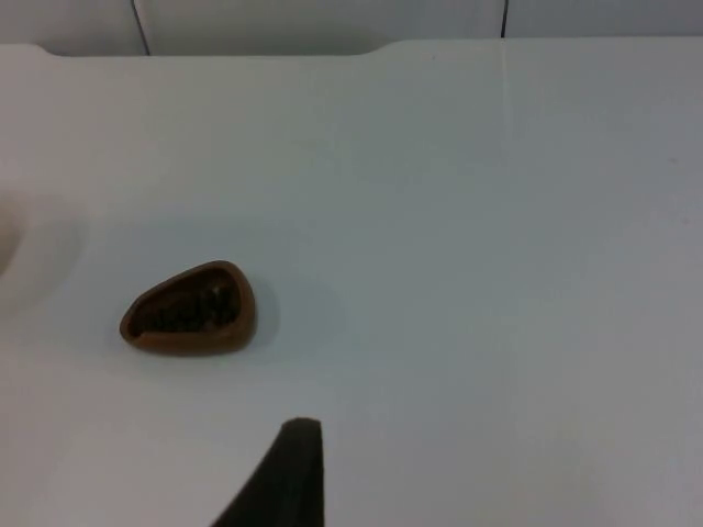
Tell me the distance from the camera to the cup @ x=188, y=312. (Unit: cm) Round it.
approx. 48 centimetres
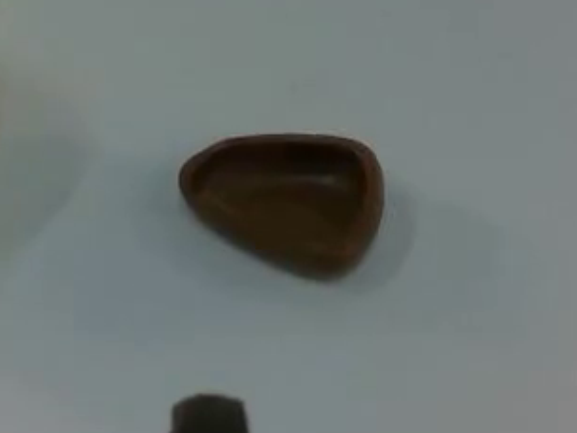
Tell me the distance from the camera to the cup @ x=288, y=197. (Unit: cm) Round it.
approx. 54 centimetres
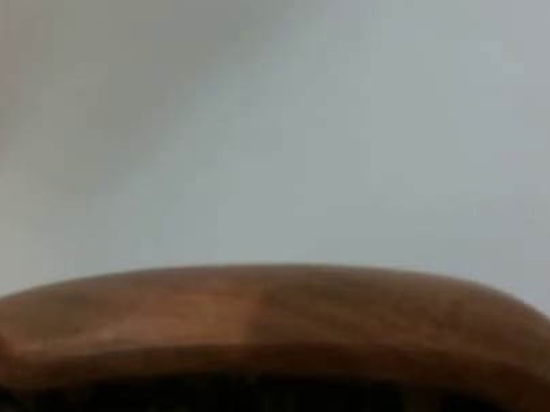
Tell me the distance from the camera to the spot at x=285, y=69. (Unit: cm) Round it.
approx. 37 centimetres
